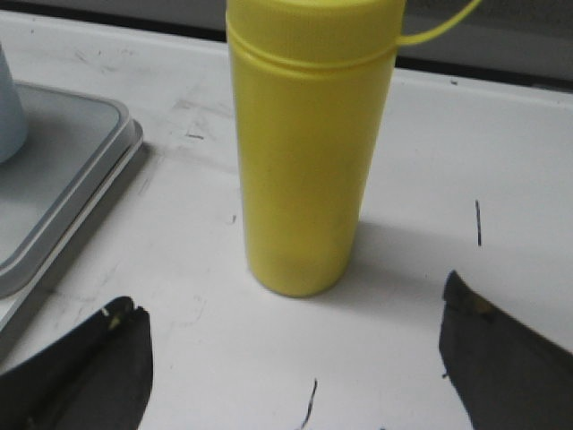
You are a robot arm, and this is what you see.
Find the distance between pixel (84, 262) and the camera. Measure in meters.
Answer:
0.261 m.
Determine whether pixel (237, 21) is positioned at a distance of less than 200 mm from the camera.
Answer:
Yes.
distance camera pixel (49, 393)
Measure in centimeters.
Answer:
7.2 cm.
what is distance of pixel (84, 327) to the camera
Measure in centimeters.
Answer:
9.4 cm.
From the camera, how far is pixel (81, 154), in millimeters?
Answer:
268 mm.
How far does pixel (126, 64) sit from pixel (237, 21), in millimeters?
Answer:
291 mm.
